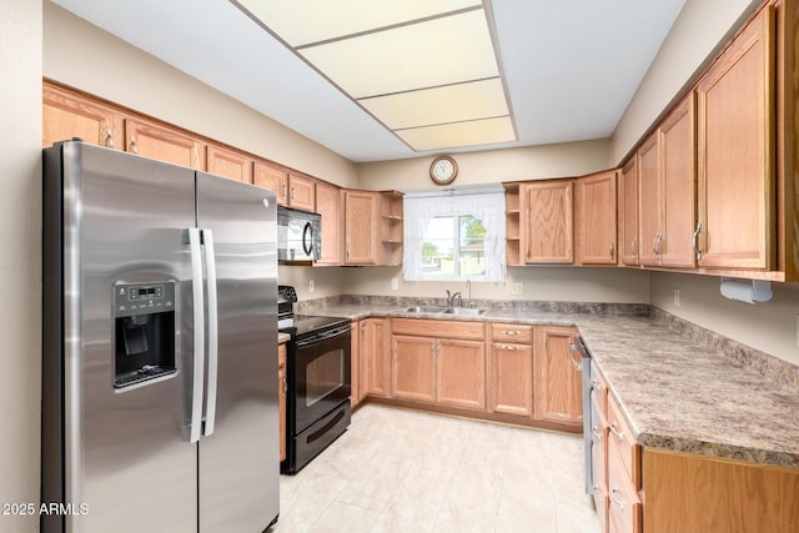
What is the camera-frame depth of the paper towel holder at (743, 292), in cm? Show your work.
Opposite edges: (719, 289), (773, 293)
Real size parallel to the image plane ~ 20.9 cm
Size in pixels = sqrt((773 - 719)**2 + (293 - 289)**2) = 54 px
Focal length ~ 380 px
Distance = focal length * real size / size in pixels = 380 * 20.9 / 54 = 147.1 cm
